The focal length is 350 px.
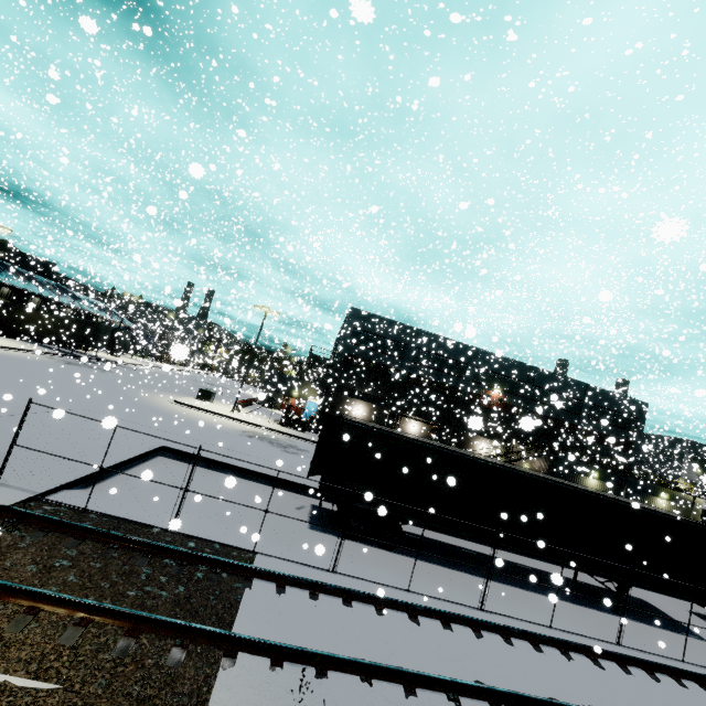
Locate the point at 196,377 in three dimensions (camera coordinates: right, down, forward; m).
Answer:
(-29.18, 4.64, 66.00)

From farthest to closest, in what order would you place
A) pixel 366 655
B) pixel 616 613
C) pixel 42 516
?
1. pixel 616 613
2. pixel 42 516
3. pixel 366 655

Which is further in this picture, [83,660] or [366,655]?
[366,655]

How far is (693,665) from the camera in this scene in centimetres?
990

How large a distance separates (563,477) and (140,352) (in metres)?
82.1

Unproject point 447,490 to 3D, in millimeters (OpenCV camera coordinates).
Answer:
(3440, 5009, 12875)

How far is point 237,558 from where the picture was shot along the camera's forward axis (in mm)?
8141

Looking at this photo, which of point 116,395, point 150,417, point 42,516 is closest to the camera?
point 42,516

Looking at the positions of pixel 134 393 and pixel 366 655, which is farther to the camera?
pixel 134 393

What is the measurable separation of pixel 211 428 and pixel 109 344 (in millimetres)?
29582

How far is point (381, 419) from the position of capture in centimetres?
4222

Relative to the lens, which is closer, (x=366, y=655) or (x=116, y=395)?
(x=366, y=655)

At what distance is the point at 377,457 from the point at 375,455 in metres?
0.10

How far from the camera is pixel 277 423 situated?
3481cm

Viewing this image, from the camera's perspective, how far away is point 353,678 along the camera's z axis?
5.60m

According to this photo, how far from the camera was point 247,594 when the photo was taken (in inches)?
274

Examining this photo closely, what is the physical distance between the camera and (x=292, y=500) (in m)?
14.8

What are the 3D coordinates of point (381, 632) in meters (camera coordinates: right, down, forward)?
(0.56, 5.57, 7.04)

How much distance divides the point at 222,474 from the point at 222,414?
1491 centimetres

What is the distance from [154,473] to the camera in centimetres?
1310

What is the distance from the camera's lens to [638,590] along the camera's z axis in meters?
16.8

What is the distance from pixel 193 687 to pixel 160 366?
65.2 m

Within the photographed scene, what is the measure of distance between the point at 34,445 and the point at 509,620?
48.7 ft
